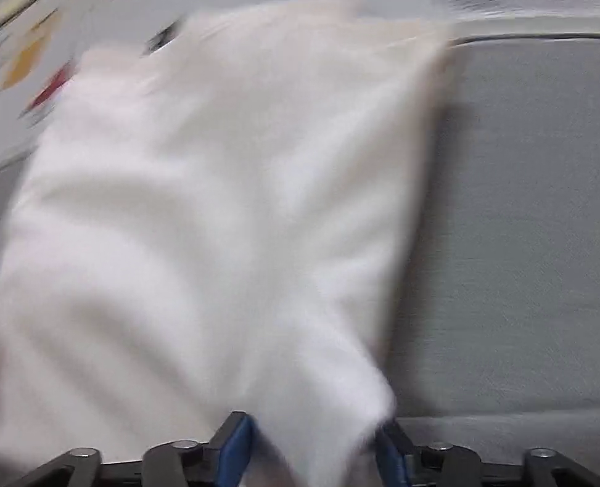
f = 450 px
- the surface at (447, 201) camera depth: 21.0cm.
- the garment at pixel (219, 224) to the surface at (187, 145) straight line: 5.4cm.
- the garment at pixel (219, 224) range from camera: 18.6cm.
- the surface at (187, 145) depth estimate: 21.5cm.
